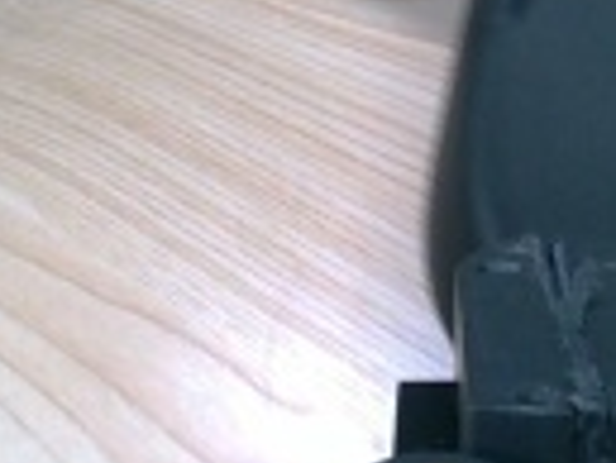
Comparing how far the spot at column 112, row 11 and the spot at column 136, row 350 are from the camera, the farther is the spot at column 112, row 11.
The spot at column 350, row 403 appears at a camera distance of 17 centimetres.
distance from the spot at column 546, row 255 to the spot at column 112, row 11 is roughly 18 centimetres
In camera coordinates, the spot at column 140, row 212 has a depth of 22 centimetres.
